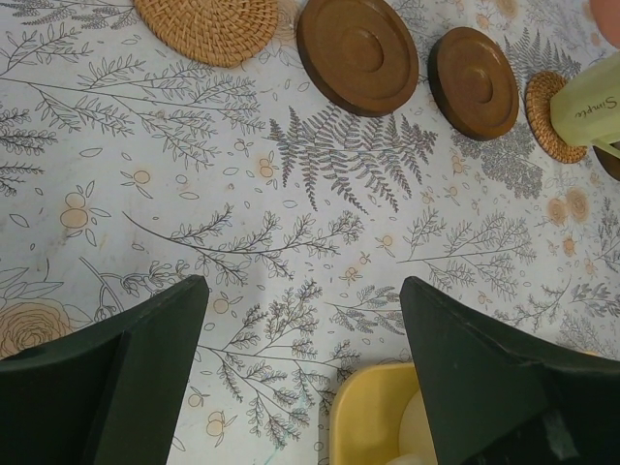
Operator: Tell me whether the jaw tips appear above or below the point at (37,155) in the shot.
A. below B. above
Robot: A.
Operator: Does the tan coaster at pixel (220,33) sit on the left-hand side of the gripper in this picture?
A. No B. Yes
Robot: B.
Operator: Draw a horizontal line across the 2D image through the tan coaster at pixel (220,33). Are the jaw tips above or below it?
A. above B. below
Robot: B.
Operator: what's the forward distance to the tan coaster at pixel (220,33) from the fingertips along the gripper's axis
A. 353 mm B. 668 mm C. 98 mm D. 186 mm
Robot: D.
